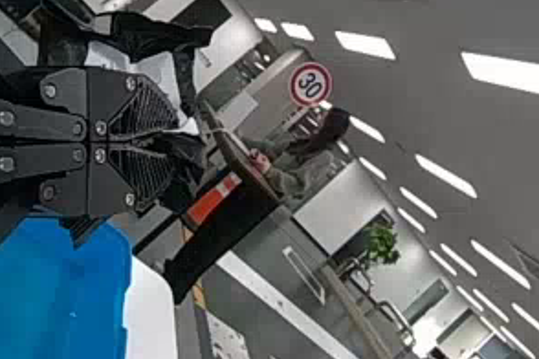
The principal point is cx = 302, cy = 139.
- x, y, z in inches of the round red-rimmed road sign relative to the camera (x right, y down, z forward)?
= [4.1, -25.3, 163.0]
